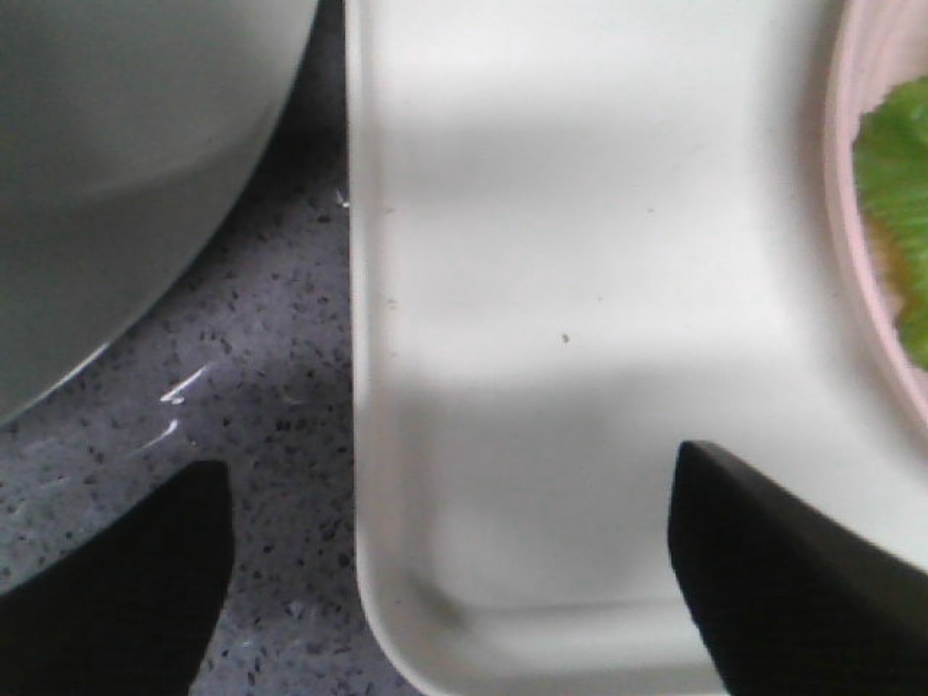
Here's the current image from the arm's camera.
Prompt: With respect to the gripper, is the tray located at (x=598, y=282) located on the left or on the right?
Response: Hmm, right.

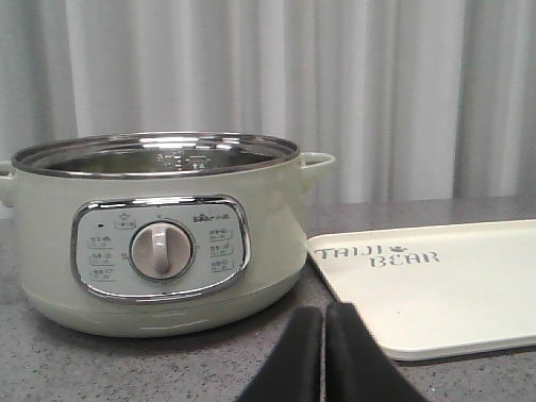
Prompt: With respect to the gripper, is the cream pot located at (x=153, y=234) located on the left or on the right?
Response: Hmm, left.

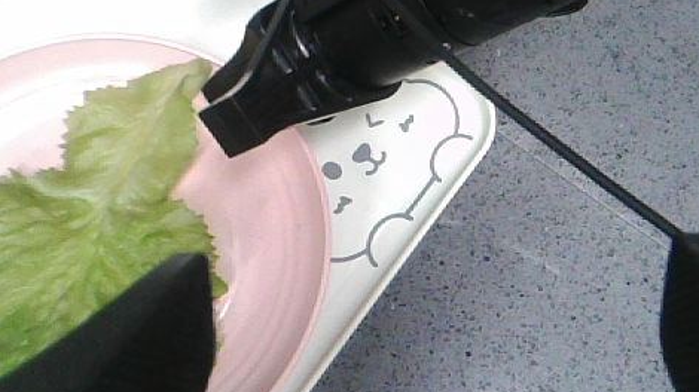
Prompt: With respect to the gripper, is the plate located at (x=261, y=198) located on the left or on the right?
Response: Hmm, left.

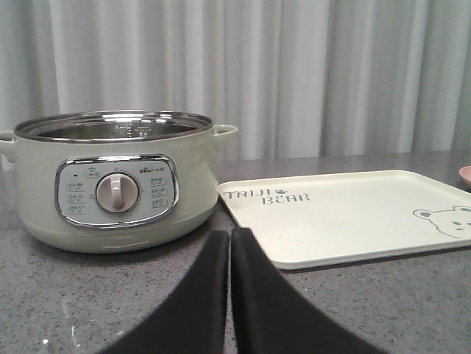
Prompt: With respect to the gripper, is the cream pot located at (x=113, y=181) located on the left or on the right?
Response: Hmm, left.

